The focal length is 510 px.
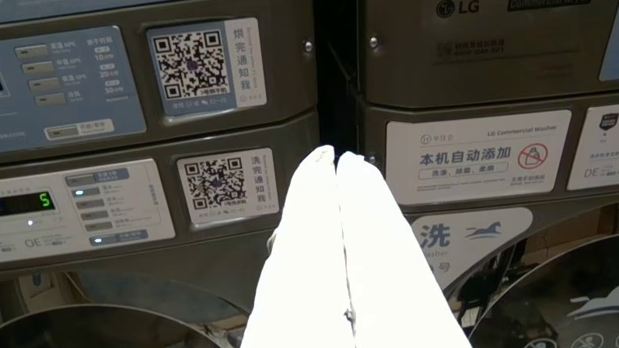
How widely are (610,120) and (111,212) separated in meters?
0.547

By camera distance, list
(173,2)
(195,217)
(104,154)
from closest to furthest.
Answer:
(173,2) < (104,154) < (195,217)

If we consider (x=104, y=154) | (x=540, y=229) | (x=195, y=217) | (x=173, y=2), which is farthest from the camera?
(x=540, y=229)

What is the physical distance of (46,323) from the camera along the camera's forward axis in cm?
65.0

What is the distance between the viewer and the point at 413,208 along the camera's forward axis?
61.0 centimetres

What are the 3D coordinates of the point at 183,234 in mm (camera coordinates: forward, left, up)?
(582, 146, -70)

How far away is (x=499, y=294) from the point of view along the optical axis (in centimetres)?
70.7

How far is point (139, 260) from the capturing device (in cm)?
58.8

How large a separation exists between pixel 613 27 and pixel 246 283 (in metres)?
0.485

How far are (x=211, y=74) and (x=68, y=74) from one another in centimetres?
12.9

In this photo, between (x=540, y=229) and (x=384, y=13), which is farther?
(x=540, y=229)

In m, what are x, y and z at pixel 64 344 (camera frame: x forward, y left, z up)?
(0.676, 0.336, -0.234)

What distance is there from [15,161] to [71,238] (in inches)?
4.07

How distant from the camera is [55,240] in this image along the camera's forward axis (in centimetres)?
55.2

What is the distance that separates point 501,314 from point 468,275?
0.117 meters

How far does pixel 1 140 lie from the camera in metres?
0.481

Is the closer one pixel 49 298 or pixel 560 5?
pixel 560 5

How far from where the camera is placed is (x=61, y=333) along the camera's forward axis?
2.181ft

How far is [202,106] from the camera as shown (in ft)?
1.657

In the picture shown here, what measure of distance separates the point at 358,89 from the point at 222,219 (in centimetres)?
21.1

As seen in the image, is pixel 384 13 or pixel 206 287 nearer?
pixel 384 13

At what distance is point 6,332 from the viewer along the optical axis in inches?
25.54

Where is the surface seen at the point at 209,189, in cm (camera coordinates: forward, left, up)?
(55.9, 11.0, -1.6)
